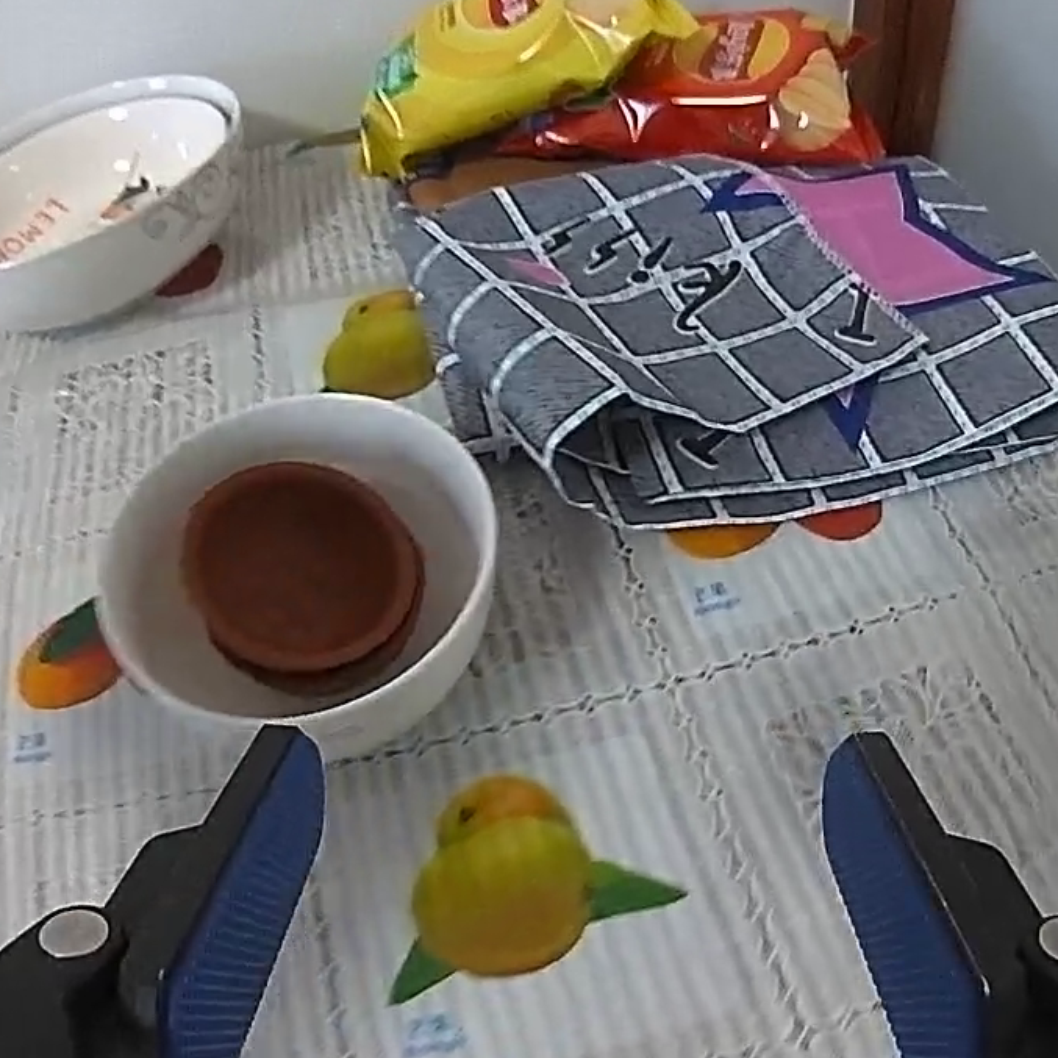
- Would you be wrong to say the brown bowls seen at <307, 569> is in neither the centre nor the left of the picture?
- Yes
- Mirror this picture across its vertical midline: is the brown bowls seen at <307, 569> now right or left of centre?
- Right
